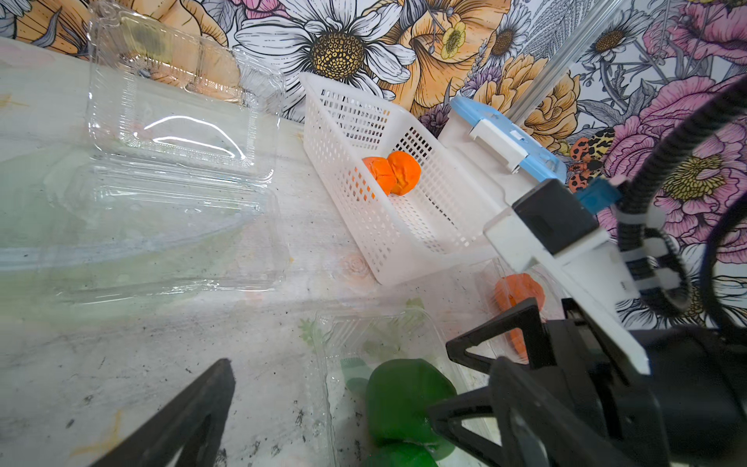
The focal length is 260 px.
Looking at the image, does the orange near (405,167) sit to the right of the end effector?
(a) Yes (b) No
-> (a) Yes
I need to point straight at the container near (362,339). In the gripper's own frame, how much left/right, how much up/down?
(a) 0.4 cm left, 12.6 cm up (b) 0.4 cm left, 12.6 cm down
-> (b) 0.4 cm left, 12.6 cm down
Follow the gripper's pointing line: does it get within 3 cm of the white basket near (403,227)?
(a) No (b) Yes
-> (a) No
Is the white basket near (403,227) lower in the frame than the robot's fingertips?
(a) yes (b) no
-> (b) no
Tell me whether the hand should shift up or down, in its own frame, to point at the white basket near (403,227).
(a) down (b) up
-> (a) down
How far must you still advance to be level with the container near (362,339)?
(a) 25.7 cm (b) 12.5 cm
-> (b) 12.5 cm
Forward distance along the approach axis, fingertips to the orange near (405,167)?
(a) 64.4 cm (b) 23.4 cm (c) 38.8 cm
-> (c) 38.8 cm
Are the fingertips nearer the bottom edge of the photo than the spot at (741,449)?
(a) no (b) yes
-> (a) no
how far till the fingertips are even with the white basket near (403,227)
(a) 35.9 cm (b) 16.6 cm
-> (b) 16.6 cm
